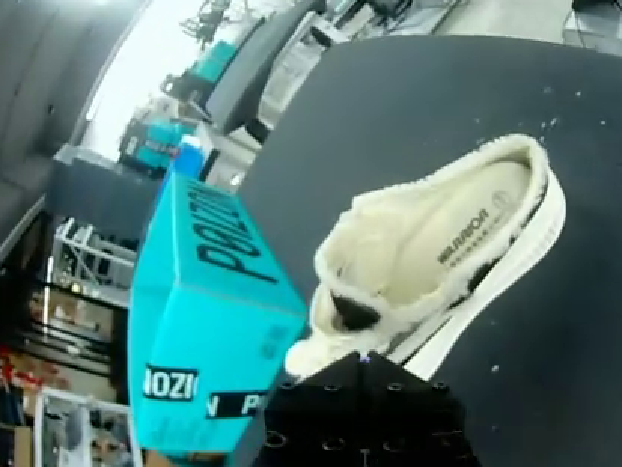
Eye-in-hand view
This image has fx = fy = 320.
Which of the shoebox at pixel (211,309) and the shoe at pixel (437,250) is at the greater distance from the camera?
The shoebox is deeper.

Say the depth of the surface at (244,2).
398.3 cm from the camera.

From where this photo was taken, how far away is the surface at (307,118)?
Roughly 55.1 cm from the viewpoint.

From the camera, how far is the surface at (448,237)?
Roughly 21.1 cm.

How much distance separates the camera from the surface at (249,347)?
Around 32.9 cm.

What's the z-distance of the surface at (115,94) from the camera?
389.0 cm, roughly.

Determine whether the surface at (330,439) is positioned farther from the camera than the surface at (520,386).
No.

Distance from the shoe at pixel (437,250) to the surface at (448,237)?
It's about 1.2 cm.

